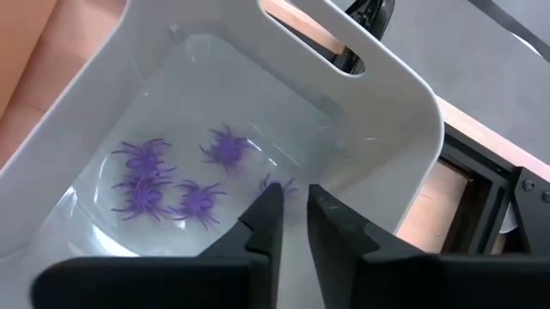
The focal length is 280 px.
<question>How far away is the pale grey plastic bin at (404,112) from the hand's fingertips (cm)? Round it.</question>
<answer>I'd put it at 6 cm.</answer>
